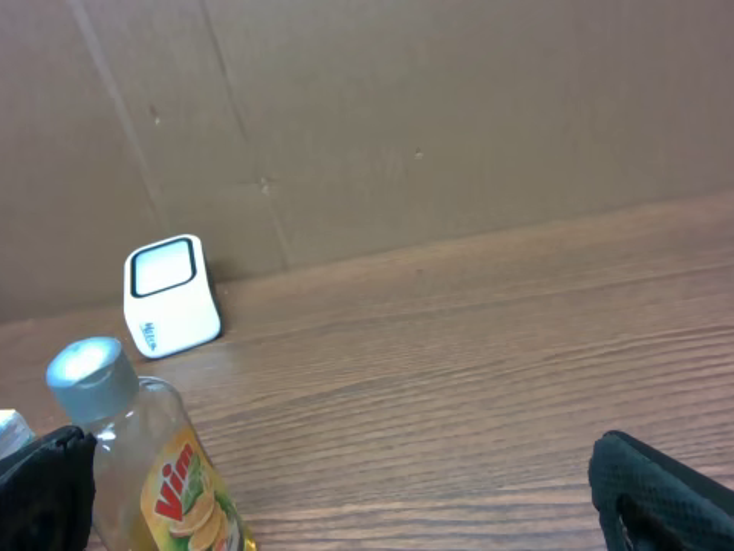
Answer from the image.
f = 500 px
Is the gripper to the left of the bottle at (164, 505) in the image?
nope

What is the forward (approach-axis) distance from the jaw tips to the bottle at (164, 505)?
Roughly 3.4 inches.

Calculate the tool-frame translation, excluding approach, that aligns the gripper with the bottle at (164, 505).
Left: 3.4 inches; down: 4.5 inches.

